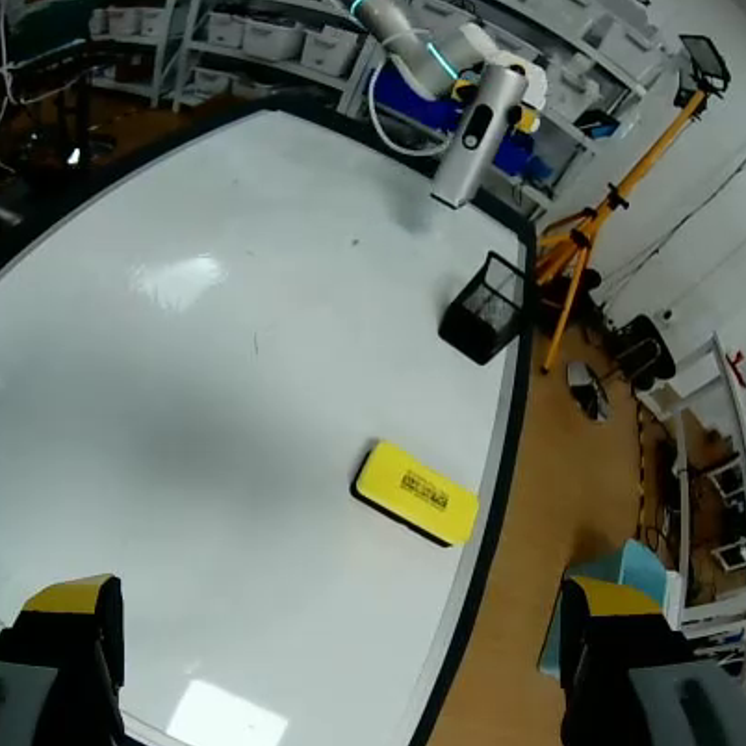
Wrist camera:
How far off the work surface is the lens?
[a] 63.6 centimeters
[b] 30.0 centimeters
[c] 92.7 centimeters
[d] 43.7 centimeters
[b]
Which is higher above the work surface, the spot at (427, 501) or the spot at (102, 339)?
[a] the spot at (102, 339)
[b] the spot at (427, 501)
[b]
